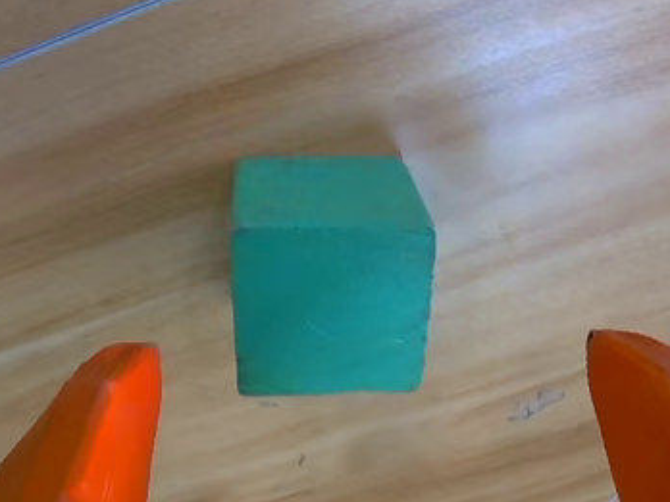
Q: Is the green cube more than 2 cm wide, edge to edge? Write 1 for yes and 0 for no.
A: 1
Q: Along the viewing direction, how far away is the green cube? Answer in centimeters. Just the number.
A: 15.0
